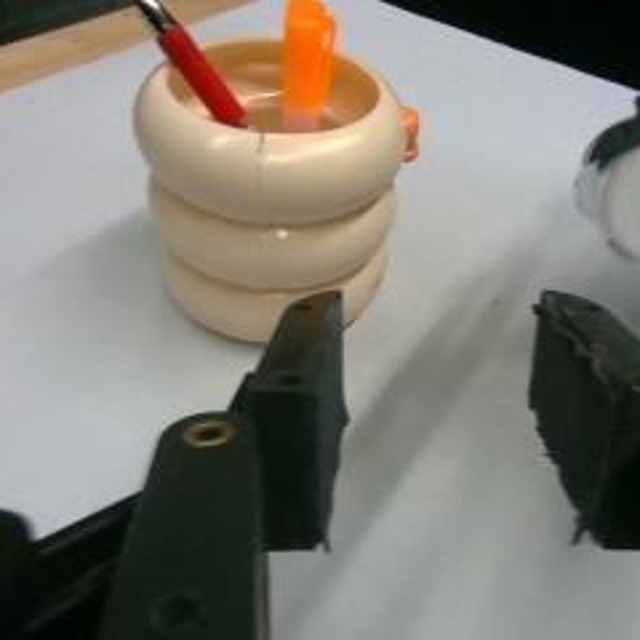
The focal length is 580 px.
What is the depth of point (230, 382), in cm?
24.0
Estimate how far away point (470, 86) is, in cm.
46.9
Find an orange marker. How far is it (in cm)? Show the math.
Position in the image: (302, 97)
Endpoints: (284, 66), (329, 66)
Size in pixels = 329 - 284 = 45 px
Physical size ≈ 1.8 cm
Distance from the camera = focal length · physical size / size in pixels = 580 · 1.8 / 45 = 23.2 cm
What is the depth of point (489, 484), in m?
0.225
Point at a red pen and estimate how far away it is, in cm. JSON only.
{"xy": [185, 54], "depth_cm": 20.9}
